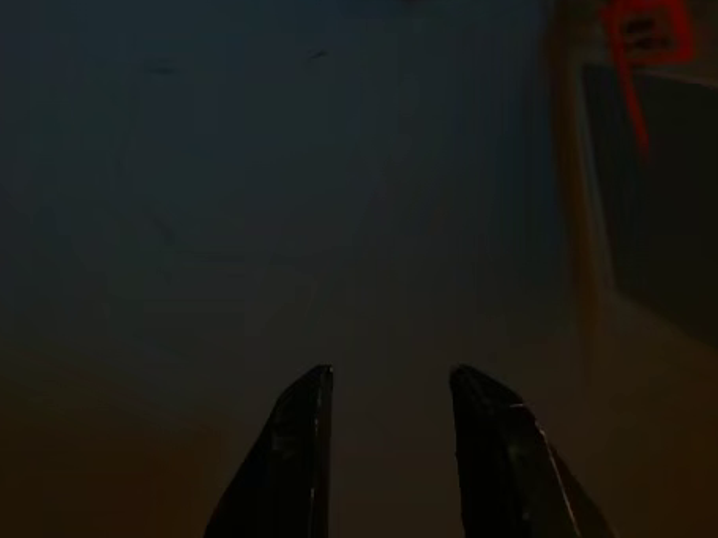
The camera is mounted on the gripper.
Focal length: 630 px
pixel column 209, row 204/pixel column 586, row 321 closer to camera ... Pixel column 209, row 204
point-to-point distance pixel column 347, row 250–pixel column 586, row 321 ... 0.093 m
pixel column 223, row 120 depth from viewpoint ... 0.143 m
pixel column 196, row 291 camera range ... 0.154 m
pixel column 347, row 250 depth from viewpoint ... 0.168 m
